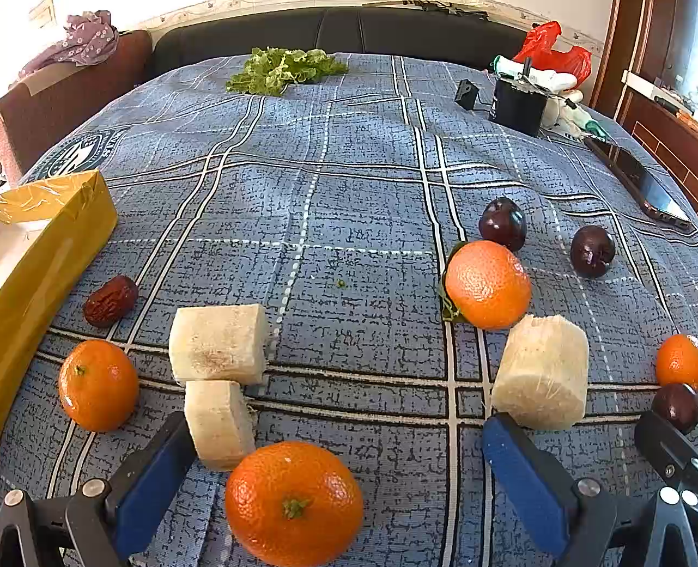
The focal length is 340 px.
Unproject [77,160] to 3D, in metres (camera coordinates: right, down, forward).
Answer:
(-0.306, -0.151, 0.271)

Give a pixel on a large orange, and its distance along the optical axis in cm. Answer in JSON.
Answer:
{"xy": [295, 505], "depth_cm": 6.5}

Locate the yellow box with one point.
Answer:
(6, 299)

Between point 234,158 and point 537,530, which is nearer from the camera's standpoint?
point 537,530

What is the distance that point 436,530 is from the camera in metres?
0.082

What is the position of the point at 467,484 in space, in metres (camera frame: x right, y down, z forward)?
(0.041, 0.066, 0.093)

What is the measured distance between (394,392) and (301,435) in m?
0.037

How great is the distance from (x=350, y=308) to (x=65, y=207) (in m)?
0.171

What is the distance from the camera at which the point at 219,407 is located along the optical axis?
0.084m

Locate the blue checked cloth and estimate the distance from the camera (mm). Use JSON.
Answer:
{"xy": [344, 212], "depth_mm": 180}

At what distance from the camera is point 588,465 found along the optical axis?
92 millimetres

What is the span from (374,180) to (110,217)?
17.6 cm

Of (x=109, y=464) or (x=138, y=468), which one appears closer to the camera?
(x=138, y=468)

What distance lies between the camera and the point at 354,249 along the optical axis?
0.167 m

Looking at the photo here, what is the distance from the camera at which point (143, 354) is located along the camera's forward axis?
12.3 centimetres

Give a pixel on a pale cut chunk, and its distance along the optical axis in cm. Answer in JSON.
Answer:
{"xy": [219, 423], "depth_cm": 8.3}

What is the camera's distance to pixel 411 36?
107.2 cm

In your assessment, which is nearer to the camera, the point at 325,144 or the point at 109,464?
the point at 109,464

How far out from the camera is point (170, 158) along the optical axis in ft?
0.776

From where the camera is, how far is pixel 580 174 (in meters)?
0.232

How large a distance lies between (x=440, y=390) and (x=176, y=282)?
13.1cm
